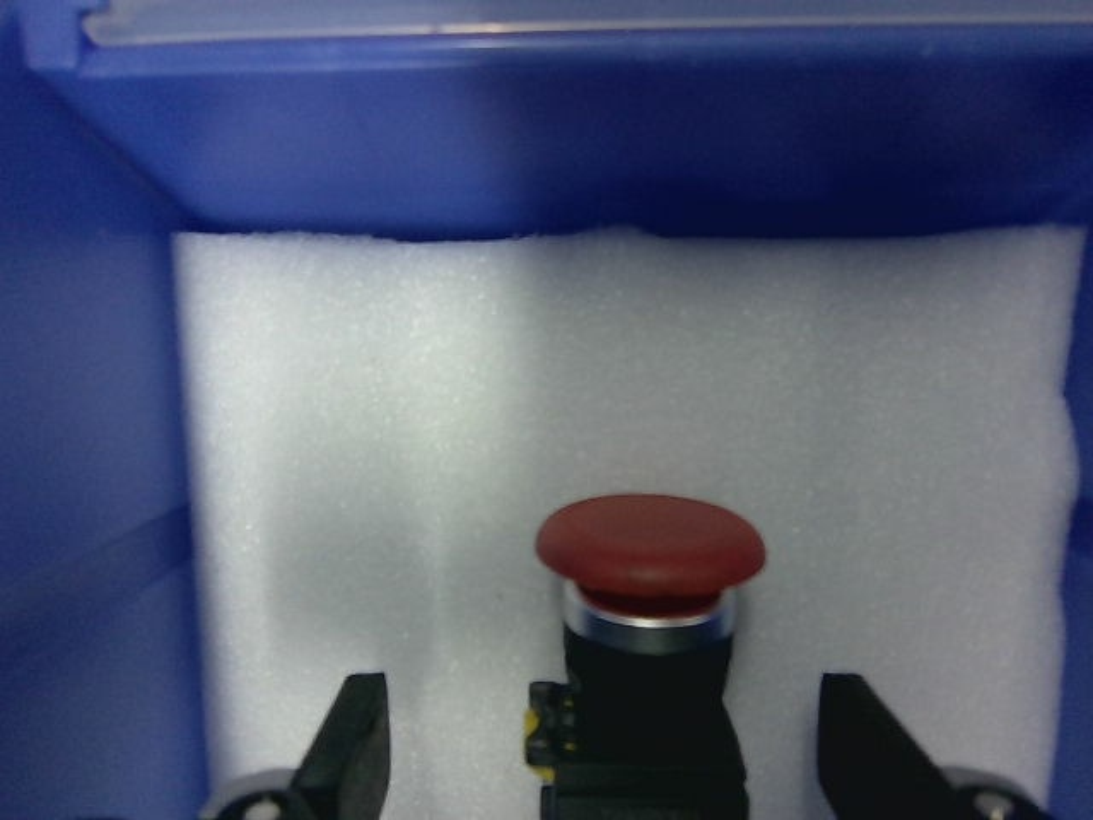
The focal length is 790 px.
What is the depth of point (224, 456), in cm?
15.5
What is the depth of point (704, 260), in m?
0.15
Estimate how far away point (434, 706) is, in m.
0.16
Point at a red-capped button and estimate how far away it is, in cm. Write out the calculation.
Pixel: (639, 554)
Edges: (538, 554), (764, 554)
Apparent span = 764 - 538 = 226 px
Actual span ~ 3.8 cm
Distance = focal length * actual span / apparent span = 790 * 3.8 / 226 = 13.3 cm
